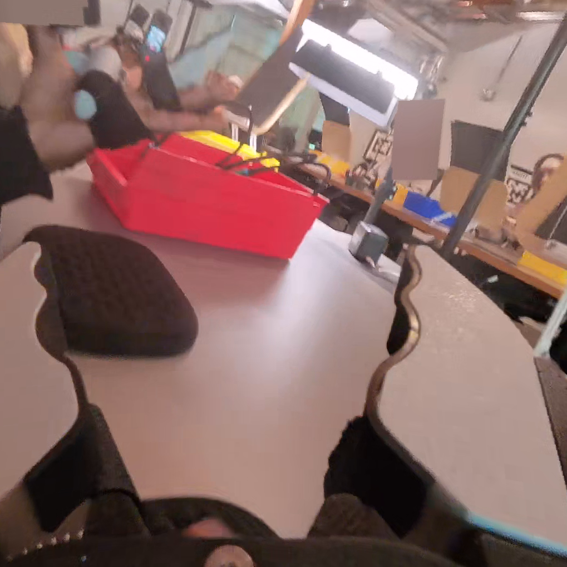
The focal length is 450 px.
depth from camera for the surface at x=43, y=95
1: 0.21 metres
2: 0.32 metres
2

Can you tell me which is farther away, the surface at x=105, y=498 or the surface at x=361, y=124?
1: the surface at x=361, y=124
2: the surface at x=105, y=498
1

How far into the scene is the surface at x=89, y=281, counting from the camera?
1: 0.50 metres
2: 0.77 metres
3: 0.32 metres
3

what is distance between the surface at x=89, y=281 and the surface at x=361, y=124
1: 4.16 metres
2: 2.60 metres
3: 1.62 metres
1

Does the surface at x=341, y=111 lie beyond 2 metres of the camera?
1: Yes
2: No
1

